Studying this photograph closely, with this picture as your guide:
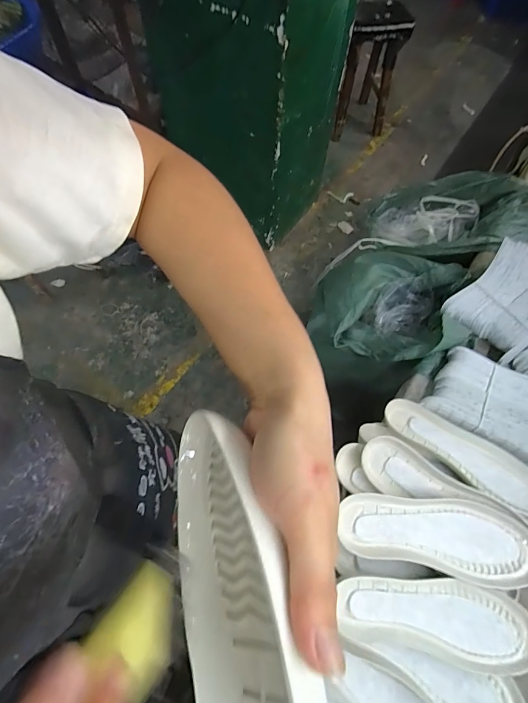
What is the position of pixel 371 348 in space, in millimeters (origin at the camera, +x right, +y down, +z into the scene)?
(245, -8, 831)

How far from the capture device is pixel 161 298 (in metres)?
1.540

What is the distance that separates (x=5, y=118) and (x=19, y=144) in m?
0.012

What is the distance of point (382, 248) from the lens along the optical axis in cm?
100.2

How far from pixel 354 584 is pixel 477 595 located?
0.533ft

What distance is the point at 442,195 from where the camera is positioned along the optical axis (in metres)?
1.028

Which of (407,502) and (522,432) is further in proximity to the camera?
(522,432)

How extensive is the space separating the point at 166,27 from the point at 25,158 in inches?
48.21

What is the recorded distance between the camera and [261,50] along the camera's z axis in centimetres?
92.7

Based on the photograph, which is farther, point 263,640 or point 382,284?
point 382,284

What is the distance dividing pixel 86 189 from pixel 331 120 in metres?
1.506

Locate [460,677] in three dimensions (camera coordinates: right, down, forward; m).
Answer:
(0.249, 0.413, 0.483)

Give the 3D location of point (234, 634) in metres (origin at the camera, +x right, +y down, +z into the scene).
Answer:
(-0.016, 0.157, 0.212)

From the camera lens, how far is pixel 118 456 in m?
0.425

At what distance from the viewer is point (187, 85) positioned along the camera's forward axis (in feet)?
3.808

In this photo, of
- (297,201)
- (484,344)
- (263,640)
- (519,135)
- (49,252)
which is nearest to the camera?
(263,640)

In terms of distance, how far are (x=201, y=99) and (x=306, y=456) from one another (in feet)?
4.442

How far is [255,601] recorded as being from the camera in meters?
0.206

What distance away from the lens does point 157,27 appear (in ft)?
3.468

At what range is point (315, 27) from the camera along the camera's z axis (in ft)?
2.864

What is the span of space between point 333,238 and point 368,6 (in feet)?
3.522

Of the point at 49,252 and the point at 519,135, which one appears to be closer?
the point at 49,252

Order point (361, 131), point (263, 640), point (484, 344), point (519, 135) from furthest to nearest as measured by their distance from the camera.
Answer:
point (361, 131) > point (519, 135) > point (484, 344) > point (263, 640)
